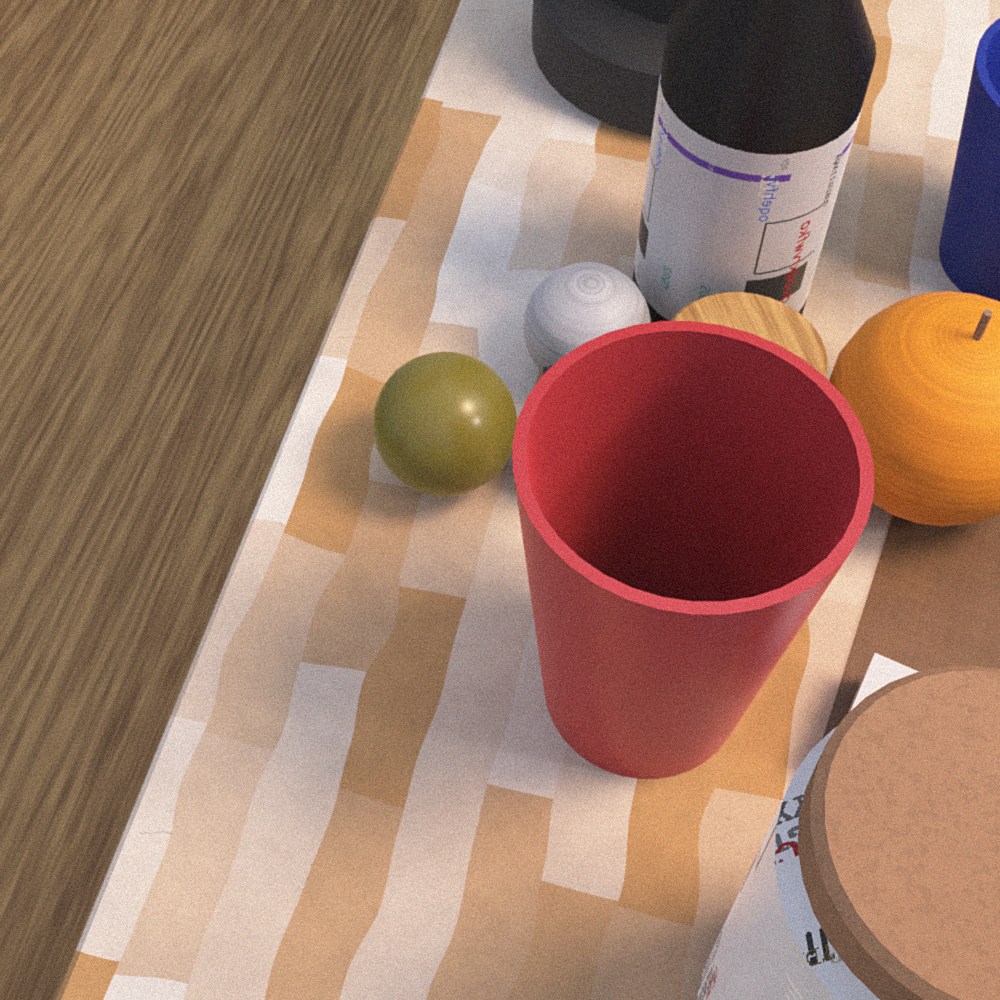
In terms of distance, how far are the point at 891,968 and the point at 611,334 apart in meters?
0.156

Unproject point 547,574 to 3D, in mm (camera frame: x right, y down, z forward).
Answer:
(10, 16, 310)

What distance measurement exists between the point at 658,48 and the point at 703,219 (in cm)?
11.5

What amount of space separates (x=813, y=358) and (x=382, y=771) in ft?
0.557

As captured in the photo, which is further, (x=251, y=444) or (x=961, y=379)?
(x=251, y=444)

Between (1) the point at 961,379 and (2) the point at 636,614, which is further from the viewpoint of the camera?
(1) the point at 961,379

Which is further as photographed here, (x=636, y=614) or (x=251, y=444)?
(x=251, y=444)

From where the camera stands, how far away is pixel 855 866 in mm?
234

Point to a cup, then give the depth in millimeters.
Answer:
(681,515), 378 millimeters

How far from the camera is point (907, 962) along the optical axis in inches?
8.88

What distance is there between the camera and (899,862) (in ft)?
0.770

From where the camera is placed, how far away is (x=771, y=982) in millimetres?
268

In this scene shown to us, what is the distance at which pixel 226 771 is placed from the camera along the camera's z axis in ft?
1.258

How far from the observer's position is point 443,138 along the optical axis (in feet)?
1.720

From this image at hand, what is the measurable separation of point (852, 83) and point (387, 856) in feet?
0.780

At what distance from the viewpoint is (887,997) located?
233 millimetres

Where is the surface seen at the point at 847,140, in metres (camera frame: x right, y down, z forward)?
(0.097, -0.101, 0.401)

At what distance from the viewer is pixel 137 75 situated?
1.617 m
